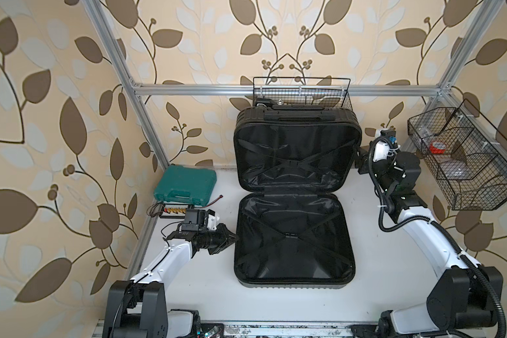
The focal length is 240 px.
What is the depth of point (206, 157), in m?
1.216
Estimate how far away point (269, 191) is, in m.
1.021
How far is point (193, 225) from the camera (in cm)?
70.3
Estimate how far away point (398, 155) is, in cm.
61.0
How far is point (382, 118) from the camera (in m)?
1.058
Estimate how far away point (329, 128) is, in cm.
86.5
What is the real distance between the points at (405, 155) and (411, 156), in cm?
1.7
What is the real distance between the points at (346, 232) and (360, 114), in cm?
52.0
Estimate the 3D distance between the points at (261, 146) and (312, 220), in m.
0.377
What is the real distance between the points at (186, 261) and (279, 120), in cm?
47.8
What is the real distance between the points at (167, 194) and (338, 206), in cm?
74.4
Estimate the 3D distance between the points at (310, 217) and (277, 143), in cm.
35.3
